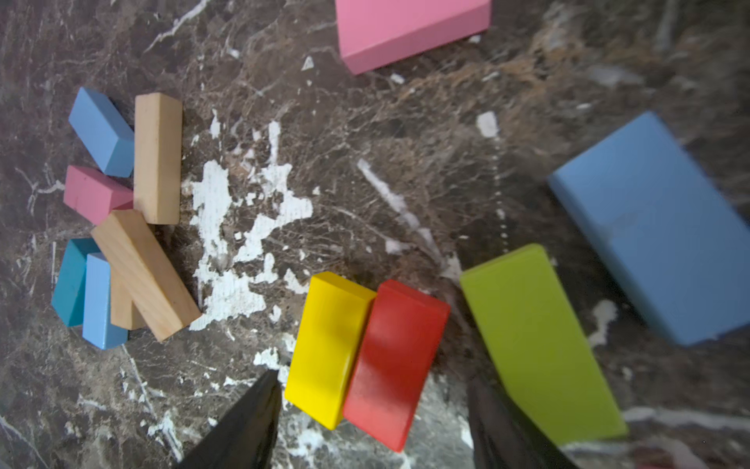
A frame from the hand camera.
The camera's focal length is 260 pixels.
<question>Which one, up or down in the camera frame, makes the tool point straight at the light blue brick at pixel [102, 129]? Use a full sentence.</question>
<answer>In my own camera frame, to point at the light blue brick at pixel [102, 129] I have to go up.</answer>
<question>Which one, up or down in the camera frame, makes the tool point straight at the pink block at pixel [386, 30]? Use a full sentence.</question>
<answer>In my own camera frame, to point at the pink block at pixel [386, 30] I have to go up.</answer>
<question>Which one, up or down in the camera frame, makes the tool point straight at the yellow block at pixel [340, 301]? Use a full sentence.</question>
<answer>In my own camera frame, to point at the yellow block at pixel [340, 301] I have to go up.</answer>
<question>Which one, up or down in the camera frame, makes the tool point straight at the green block at pixel [529, 328]? Use a full sentence.</question>
<answer>In my own camera frame, to point at the green block at pixel [529, 328] I have to go up.</answer>
<question>how far ahead along the gripper direction is the light blue brick at pixel [102, 129]
Use a full sentence.</question>
<answer>The remaining forward travel before the fingers are even with the light blue brick at pixel [102, 129] is 0.128 metres.</answer>
